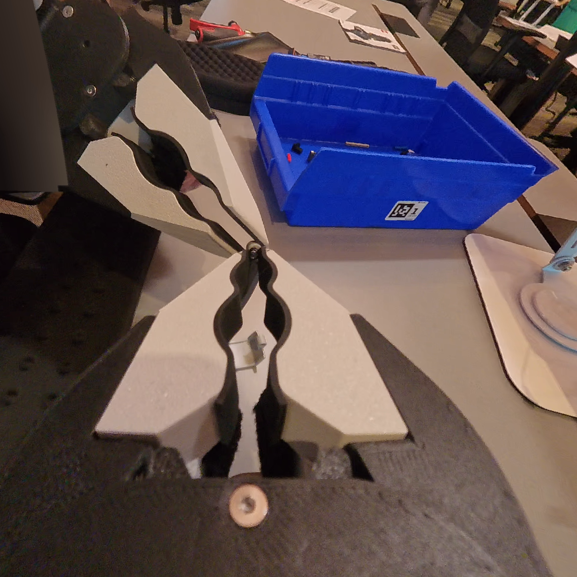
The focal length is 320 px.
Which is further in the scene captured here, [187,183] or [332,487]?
[187,183]

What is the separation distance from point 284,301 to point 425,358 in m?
0.249

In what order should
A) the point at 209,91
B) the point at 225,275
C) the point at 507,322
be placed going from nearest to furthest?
the point at 225,275 < the point at 507,322 < the point at 209,91

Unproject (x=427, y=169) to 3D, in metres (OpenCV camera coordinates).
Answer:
(0.133, -0.117, 0.331)

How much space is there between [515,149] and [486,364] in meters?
0.267

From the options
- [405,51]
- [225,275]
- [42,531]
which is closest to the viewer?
[42,531]

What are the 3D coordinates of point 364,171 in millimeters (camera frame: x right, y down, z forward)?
(69, -112, 313)

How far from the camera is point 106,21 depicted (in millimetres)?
146

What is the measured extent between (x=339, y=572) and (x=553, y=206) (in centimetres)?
67.8

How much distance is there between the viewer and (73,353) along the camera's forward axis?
202 millimetres

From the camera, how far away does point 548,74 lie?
0.862m

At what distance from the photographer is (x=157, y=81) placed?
15.0 cm

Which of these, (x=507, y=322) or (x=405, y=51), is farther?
(x=405, y=51)

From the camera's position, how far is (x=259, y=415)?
0.235m

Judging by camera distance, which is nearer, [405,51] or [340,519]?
[340,519]

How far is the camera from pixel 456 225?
43.7 centimetres

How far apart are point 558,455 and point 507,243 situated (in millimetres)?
262

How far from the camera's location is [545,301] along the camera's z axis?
1.267 feet

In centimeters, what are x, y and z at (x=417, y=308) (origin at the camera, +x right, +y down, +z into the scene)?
(12.8, 1.9, 34.4)

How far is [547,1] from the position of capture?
234.3cm

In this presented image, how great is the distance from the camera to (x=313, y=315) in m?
0.096

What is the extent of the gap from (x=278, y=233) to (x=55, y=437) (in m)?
0.313

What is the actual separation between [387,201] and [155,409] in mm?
348
